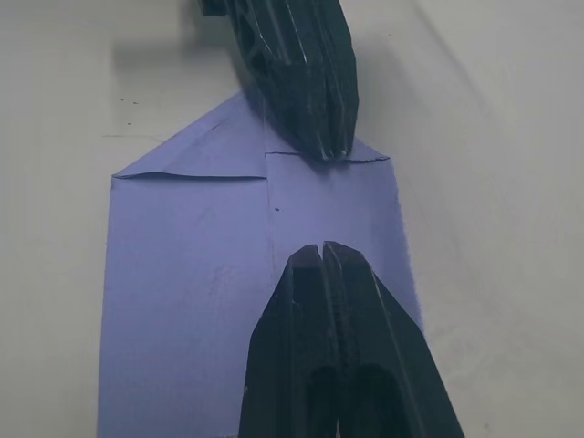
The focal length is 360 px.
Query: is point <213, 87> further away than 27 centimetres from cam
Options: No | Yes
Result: No
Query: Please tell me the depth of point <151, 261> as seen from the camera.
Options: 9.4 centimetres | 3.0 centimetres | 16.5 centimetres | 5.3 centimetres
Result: 9.4 centimetres
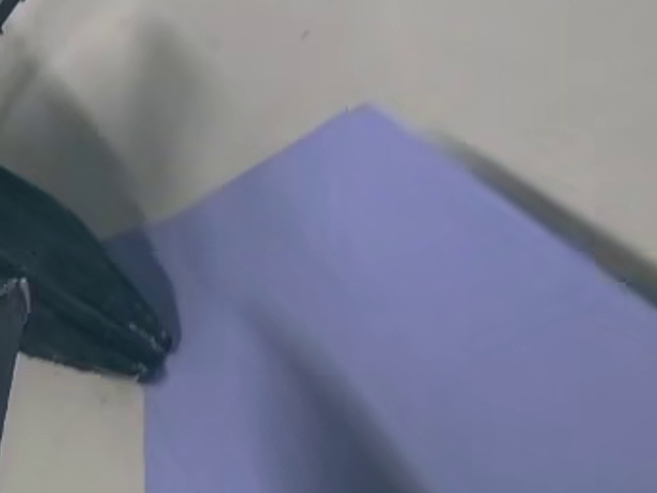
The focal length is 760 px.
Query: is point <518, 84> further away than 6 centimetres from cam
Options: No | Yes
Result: Yes
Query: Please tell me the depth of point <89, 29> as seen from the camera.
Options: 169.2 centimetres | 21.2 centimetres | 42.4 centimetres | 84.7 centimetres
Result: 21.2 centimetres
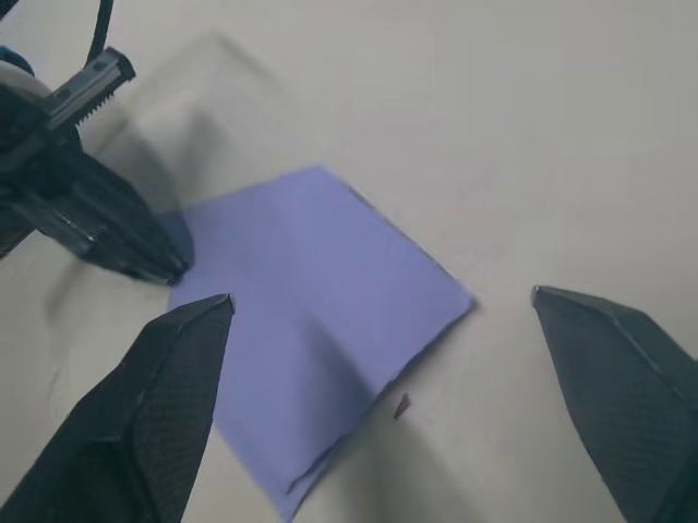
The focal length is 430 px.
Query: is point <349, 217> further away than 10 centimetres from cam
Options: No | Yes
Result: Yes
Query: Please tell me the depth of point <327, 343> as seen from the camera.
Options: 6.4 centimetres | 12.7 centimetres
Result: 12.7 centimetres
